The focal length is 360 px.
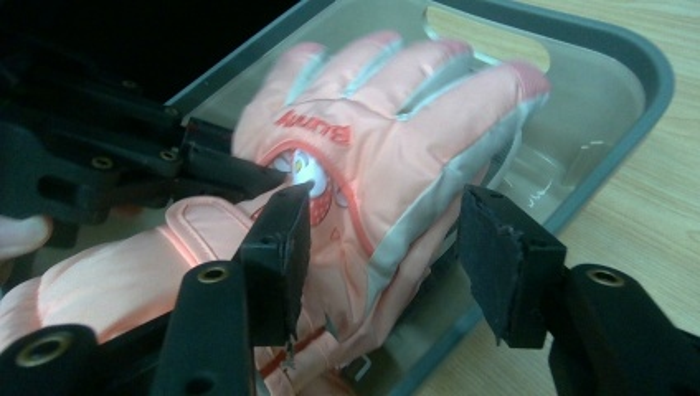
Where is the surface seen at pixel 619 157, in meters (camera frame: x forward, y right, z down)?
(0.118, 0.090, -0.014)

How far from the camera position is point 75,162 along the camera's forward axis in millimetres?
101

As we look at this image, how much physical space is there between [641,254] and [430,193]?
0.155m

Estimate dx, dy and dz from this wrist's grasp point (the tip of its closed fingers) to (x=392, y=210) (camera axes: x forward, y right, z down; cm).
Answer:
(-1.4, 0.3, -0.5)

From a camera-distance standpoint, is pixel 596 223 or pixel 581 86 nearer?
pixel 581 86

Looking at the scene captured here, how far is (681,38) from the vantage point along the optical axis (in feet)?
0.796

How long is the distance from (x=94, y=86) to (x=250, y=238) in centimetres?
11.5

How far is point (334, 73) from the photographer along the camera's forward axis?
0.134m

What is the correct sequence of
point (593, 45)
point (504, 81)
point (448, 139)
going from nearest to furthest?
point (448, 139) → point (504, 81) → point (593, 45)

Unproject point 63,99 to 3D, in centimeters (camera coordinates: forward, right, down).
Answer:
(12.9, -10.3, -3.6)

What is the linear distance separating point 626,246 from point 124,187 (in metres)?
0.229

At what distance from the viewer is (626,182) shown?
0.664 ft

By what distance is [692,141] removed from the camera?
0.205m

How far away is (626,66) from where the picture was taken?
0.482ft

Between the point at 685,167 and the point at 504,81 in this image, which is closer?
the point at 504,81

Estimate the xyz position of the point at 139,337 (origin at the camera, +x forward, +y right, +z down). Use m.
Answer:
(0.061, -0.036, 0.024)

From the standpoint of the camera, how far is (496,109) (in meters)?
0.118

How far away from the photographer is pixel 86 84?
0.447 feet

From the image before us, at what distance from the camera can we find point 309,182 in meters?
0.111

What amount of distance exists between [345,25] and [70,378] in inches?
9.58

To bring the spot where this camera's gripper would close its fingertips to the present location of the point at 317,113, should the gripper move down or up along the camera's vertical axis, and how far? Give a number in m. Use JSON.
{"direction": "up", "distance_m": 0.035}

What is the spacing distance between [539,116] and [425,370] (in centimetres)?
16.4

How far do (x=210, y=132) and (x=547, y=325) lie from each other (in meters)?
0.136

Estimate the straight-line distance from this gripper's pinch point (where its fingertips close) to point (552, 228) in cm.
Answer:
5.5

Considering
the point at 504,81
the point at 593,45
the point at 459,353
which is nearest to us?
the point at 504,81

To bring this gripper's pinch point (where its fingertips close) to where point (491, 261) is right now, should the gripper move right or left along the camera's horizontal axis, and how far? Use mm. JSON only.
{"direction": "right", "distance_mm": 24}

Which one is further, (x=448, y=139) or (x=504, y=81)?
(x=504, y=81)
